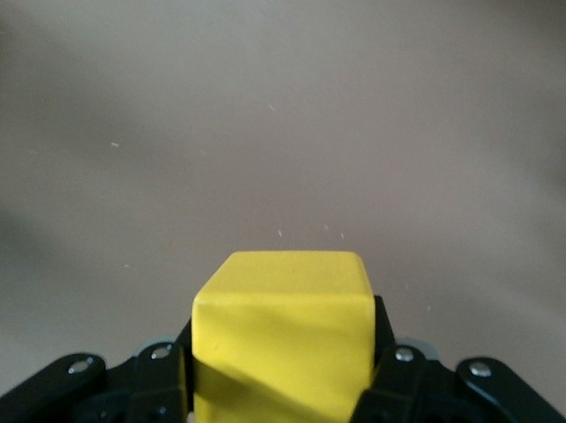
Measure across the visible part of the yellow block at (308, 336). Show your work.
Real span ~ 5.0 cm
Edge pixels: (192, 336), (373, 336)
Span in the image = 373 - 192 = 181 px
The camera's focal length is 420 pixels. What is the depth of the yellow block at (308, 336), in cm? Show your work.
Distance = focal length * real span / span in the image = 420 * 5.0 / 181 = 11.6 cm
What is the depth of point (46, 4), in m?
0.475
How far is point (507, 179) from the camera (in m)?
0.460
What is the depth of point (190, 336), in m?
0.126
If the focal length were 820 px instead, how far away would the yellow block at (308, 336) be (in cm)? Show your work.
Distance = focal length * real span / span in the image = 820 * 5.0 / 181 = 22.7 cm
